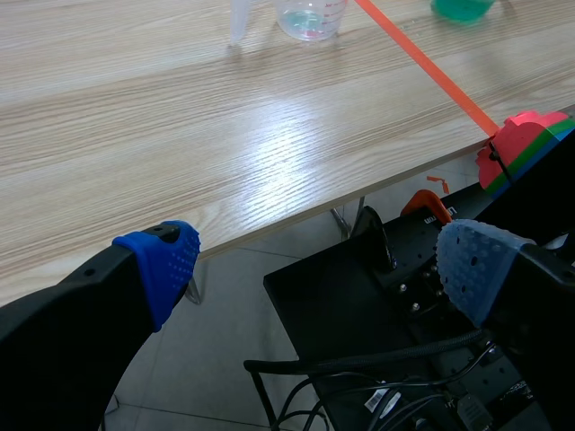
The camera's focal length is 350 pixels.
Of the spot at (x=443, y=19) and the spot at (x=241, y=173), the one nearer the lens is the spot at (x=241, y=173).
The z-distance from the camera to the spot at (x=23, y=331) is 6.1 cm.
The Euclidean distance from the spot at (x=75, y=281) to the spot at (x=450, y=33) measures 50.5 cm.
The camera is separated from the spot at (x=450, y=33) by 43.9 cm.
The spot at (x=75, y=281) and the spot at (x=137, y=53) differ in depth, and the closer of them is the spot at (x=75, y=281).
